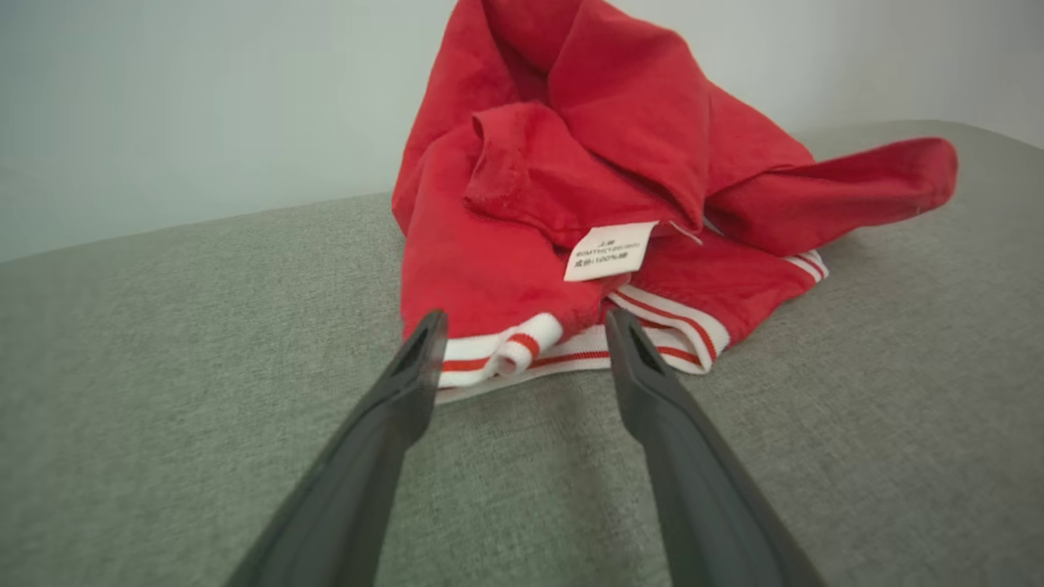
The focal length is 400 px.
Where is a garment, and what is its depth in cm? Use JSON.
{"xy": [571, 179], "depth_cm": 12.5}
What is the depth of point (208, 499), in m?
0.10
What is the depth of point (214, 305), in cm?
15.9
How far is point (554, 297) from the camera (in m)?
0.11
